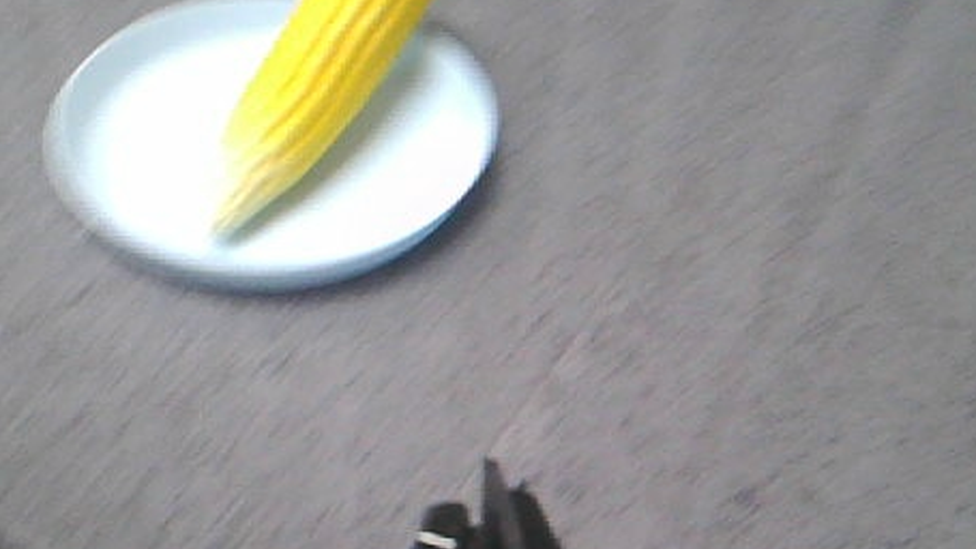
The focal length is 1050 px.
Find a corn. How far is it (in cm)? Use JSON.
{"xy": [361, 5], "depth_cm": 45.6}
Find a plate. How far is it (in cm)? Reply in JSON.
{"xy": [138, 116], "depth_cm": 47.6}
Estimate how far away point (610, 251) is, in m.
0.447
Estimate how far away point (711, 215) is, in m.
0.468
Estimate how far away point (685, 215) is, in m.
0.467
